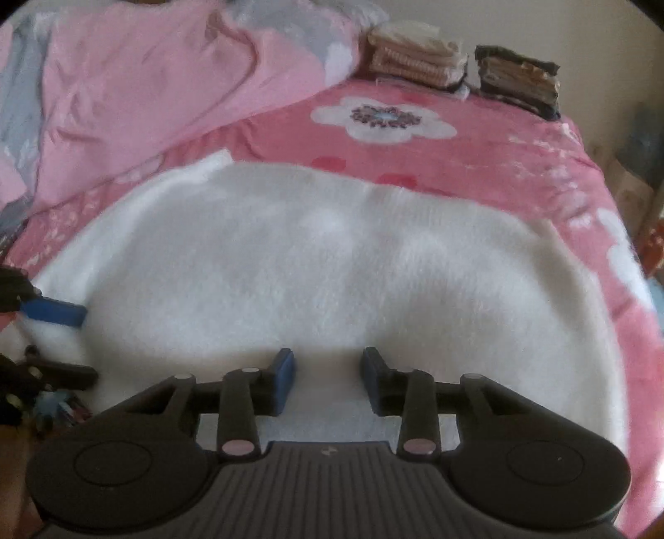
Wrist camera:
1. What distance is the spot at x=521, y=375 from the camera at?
5.1in.
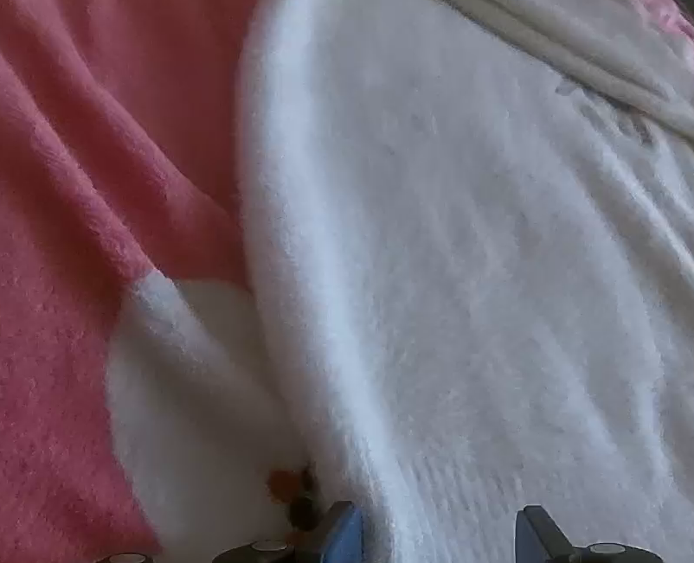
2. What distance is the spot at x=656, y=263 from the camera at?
12.5in.
